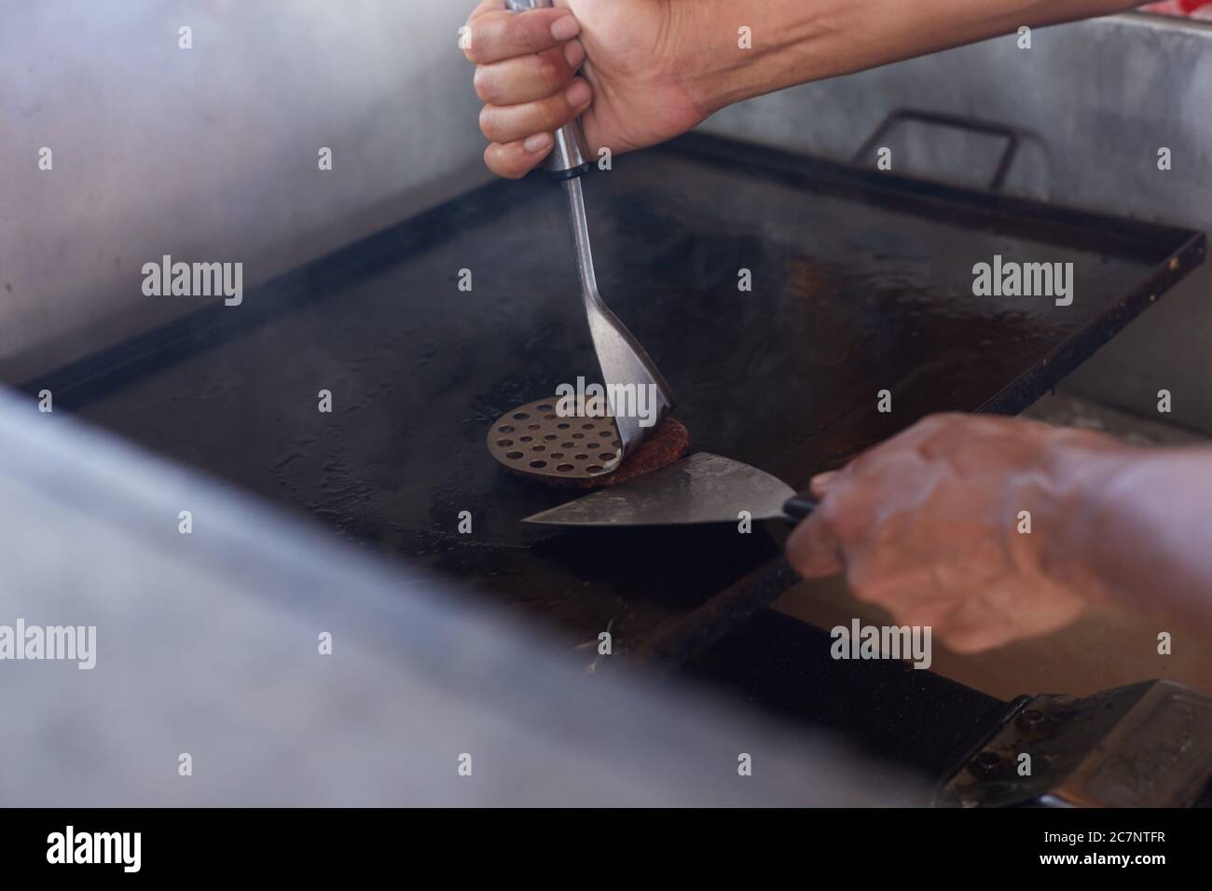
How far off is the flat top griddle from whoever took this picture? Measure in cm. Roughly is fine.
117 centimetres
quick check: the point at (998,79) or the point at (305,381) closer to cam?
the point at (305,381)
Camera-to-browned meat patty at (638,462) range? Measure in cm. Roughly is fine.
98 centimetres
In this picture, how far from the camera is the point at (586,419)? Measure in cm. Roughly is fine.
104 centimetres
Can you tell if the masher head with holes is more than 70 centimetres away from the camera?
yes
